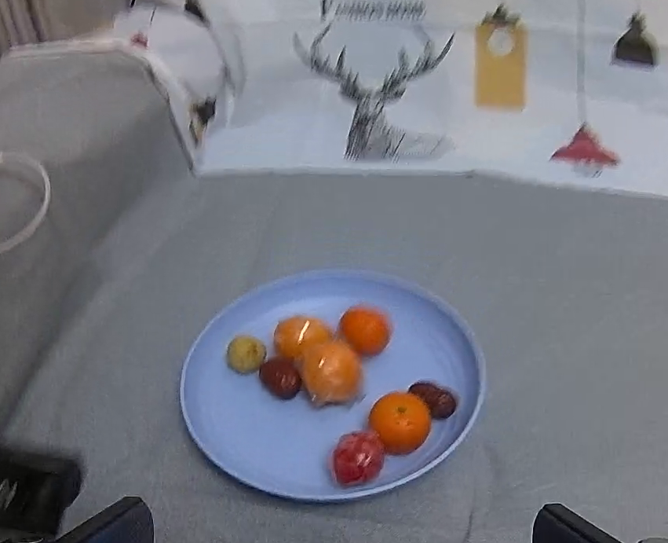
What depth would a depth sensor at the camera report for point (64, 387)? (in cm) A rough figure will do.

41cm

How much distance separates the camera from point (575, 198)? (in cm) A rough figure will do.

57cm

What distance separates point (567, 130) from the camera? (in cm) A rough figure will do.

64cm

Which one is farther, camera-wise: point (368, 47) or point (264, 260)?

point (368, 47)

